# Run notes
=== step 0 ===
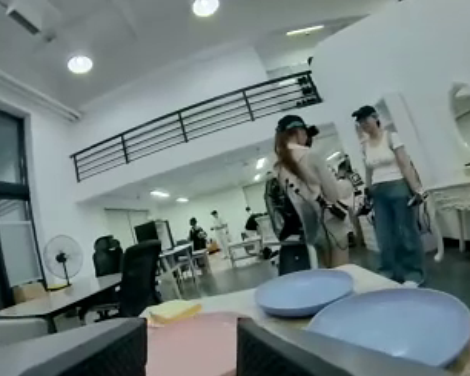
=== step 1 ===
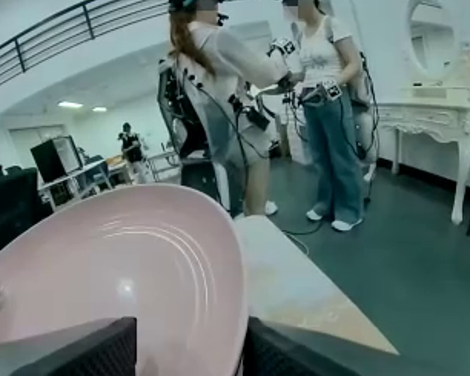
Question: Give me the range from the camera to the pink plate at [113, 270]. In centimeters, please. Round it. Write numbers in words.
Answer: Fourteen centimetres.

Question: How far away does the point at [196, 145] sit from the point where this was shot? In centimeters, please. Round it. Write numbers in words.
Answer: One hundred five centimetres.

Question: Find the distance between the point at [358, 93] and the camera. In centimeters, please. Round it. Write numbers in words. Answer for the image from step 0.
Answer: Three hundred forty-six centimetres.

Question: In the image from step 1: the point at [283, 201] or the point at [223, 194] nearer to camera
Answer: The point at [223, 194].

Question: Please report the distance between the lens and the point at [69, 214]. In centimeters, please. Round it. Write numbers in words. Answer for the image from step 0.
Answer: Four hundred sixty centimetres.

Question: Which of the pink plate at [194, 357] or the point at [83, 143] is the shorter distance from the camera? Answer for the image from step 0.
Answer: The pink plate at [194, 357].

